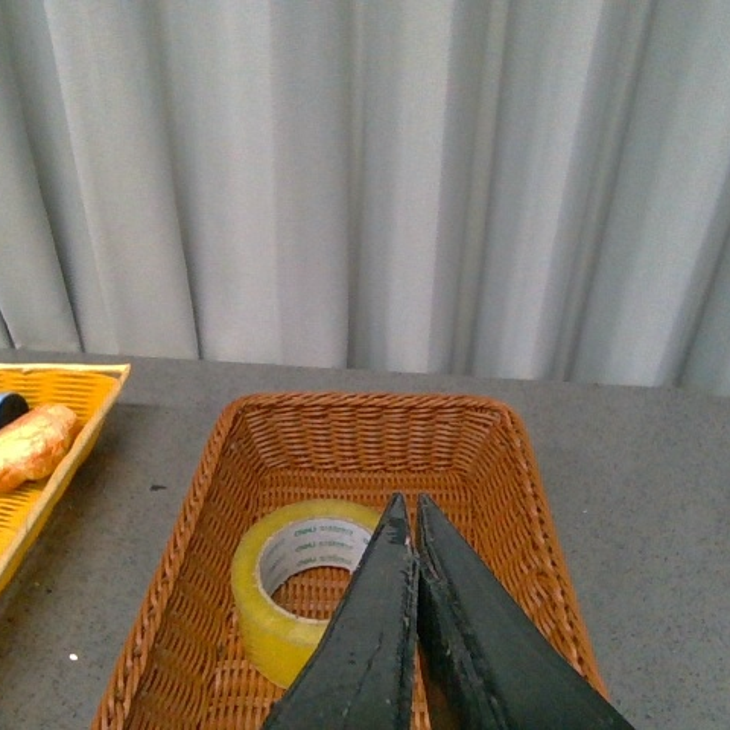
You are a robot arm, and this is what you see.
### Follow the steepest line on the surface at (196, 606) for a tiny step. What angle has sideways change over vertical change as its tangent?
24 degrees

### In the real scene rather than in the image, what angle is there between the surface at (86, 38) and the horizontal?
88 degrees

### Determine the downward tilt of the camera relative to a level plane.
30 degrees

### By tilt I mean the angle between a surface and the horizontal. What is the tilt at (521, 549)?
63 degrees

